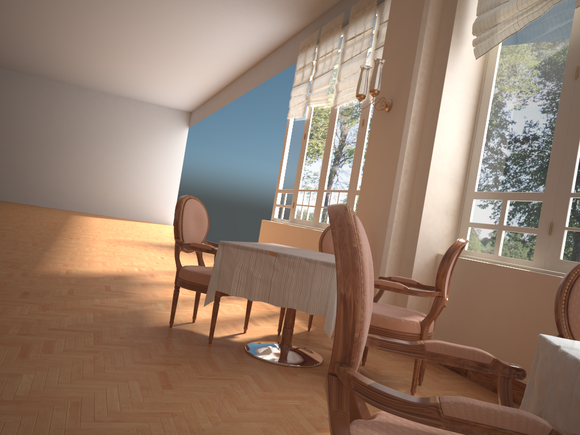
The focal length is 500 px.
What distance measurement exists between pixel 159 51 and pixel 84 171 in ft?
23.3

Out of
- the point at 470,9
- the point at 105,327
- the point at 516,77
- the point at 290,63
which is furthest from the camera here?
the point at 290,63

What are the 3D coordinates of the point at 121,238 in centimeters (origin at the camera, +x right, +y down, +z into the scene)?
(-318, 29, 949)

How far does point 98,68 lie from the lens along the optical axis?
13.3m

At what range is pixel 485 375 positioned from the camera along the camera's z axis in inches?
129

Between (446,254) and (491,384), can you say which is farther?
(491,384)

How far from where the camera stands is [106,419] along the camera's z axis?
193 centimetres

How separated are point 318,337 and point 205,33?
7102mm

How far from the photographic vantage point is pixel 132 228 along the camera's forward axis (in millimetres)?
12779

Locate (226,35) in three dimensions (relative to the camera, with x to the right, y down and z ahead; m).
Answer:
(-1.16, -3.43, 9.19)

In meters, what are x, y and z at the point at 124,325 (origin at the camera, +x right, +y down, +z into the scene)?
(-1.10, 0.68, 3.33)

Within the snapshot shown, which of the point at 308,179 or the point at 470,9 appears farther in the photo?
the point at 308,179

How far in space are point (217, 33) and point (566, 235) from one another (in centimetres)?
763

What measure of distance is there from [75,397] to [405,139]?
2.95m

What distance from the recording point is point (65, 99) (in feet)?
52.6

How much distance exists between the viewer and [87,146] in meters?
16.4

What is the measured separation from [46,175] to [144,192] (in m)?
3.07

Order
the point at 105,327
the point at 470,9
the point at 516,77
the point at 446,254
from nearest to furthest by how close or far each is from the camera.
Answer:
1. the point at 446,254
2. the point at 105,327
3. the point at 516,77
4. the point at 470,9

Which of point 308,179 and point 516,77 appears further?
point 308,179

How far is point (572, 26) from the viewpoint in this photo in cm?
324

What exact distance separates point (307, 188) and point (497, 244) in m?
3.59

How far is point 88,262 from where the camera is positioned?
230 inches

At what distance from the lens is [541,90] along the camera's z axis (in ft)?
11.2
